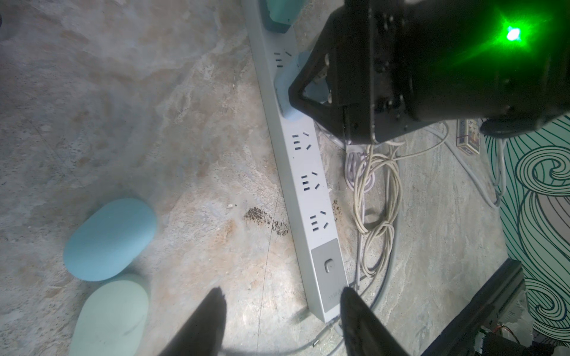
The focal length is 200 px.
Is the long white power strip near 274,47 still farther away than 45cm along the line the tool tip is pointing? no
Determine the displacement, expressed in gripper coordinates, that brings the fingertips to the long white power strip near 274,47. 0.7cm to the left, 11.2cm up, 19.0cm forward
